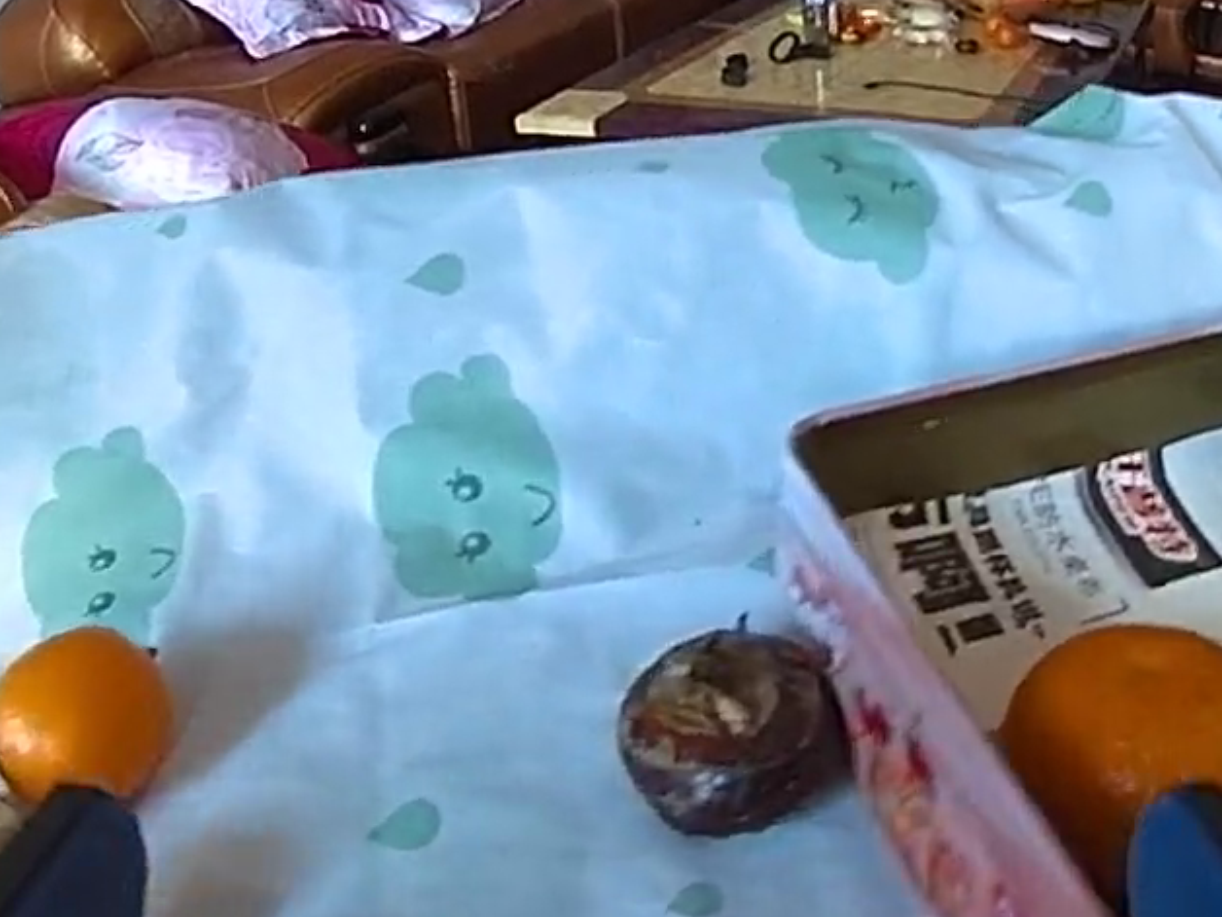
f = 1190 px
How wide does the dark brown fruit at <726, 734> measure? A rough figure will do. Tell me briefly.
Width-wise, the dark brown fruit at <726, 734> comes in at 38 mm.
